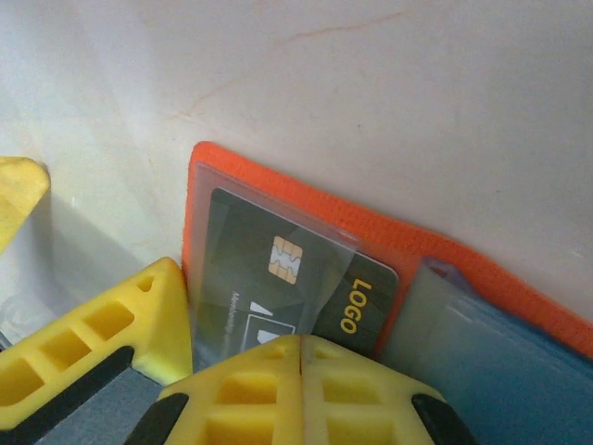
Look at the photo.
1. At which pixel can you see a dark card, and how far away, in millimeters?
(270, 279), 101mm
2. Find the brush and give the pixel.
I'd need a view that shows the brush, and this one doesn't.
